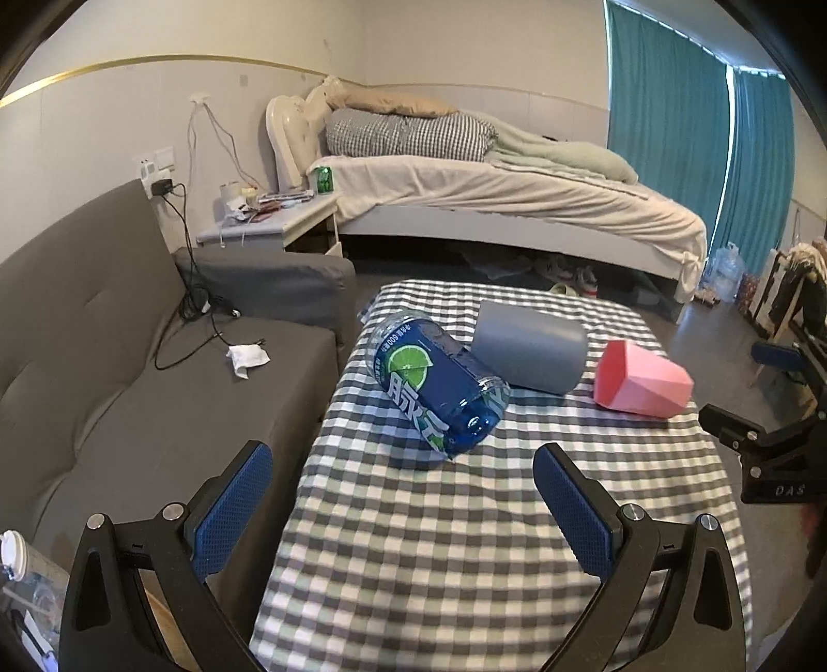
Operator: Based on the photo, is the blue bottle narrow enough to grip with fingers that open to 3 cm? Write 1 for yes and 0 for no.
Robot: 0
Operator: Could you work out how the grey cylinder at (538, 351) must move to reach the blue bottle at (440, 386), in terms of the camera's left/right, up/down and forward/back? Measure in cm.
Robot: Left by 8.7 cm, down by 2.4 cm, back by 3.9 cm.
